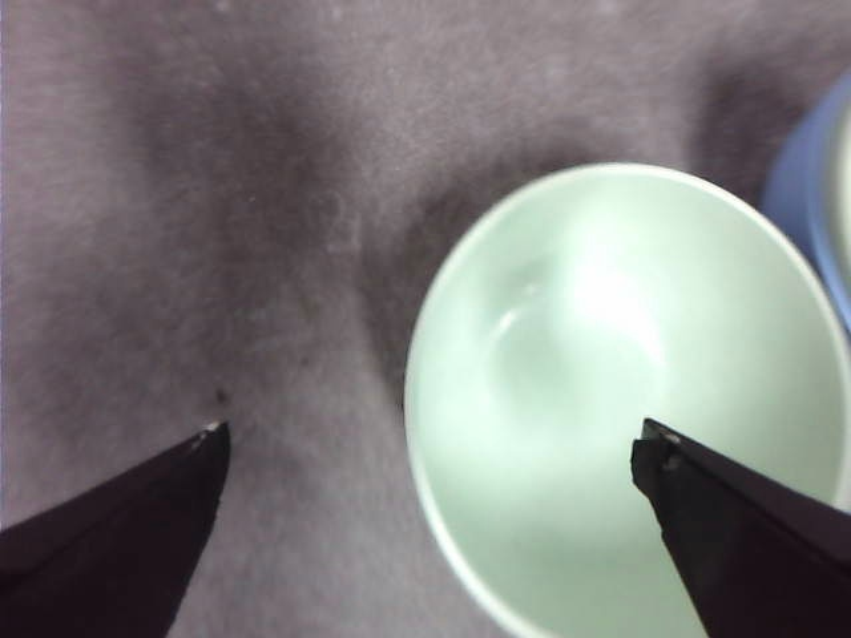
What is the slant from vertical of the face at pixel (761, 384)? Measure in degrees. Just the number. 31
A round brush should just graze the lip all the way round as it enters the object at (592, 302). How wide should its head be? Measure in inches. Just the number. 5
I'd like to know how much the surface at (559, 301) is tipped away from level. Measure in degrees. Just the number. 18
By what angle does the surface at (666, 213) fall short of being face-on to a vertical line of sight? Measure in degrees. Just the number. 67
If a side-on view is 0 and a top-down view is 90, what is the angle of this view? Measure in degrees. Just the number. 77
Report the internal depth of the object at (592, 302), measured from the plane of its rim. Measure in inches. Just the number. 2
